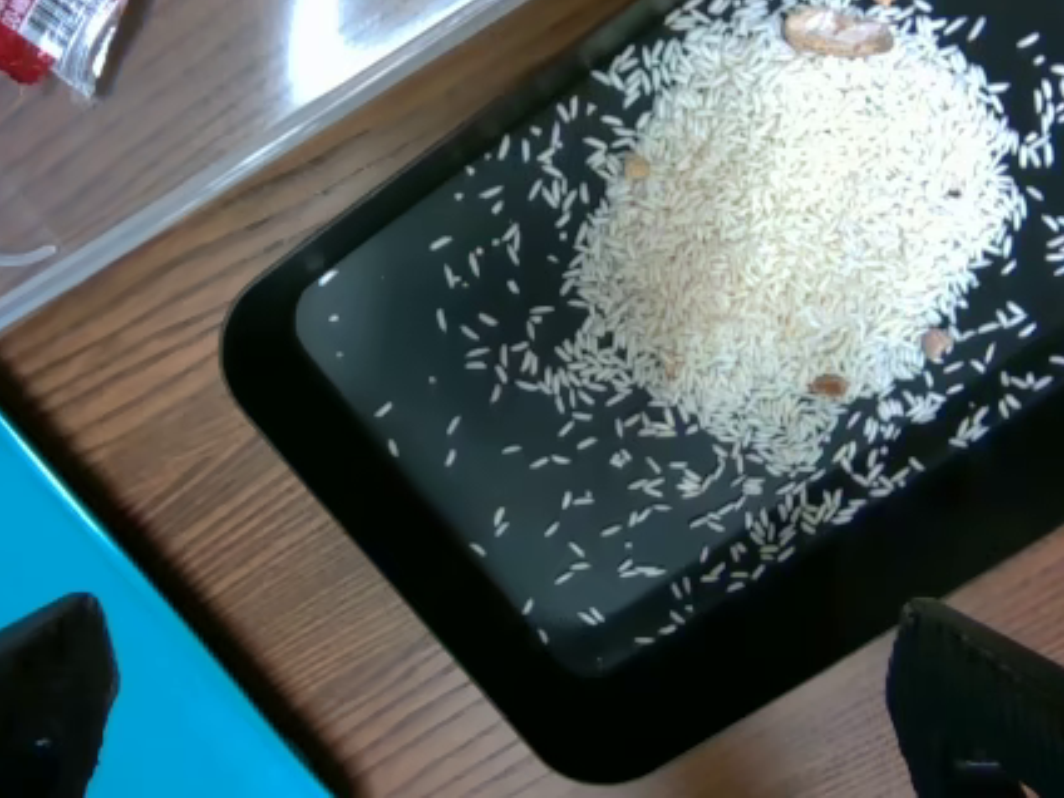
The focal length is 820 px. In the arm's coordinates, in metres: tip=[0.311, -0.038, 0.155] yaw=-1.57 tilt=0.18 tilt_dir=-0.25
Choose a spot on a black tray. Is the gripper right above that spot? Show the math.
Black tray: at (613, 706)
Going straight down, the gripper lands at: (476, 325)
Offset right in the picture ≈ 0.046 m
Offset up in the picture ≈ -0.128 m
Picture right, in the arm's axes = (cos(yaw), sin(yaw)) = (cos(-1.57), sin(-1.57)) = (0.001, -1.000)
Picture up, in the arm's axes = (-sin(yaw), cos(yaw)) = (1.000, 0.001)
Move = offset right × picture right + offset up × picture up = 0.046 × (0.001, -1.000) + (-0.128) × (1.000, 0.001) = (-0.128, -0.046) m
Target = tip + move = (0.311, -0.038) + (-0.128, -0.046) = (0.183, -0.084) m
Length of the move = √((-0.128)² + (-0.046)²) = 0.136 m
Lined up (within 0.02 m)? 0.136 ≥ 0.02, so no
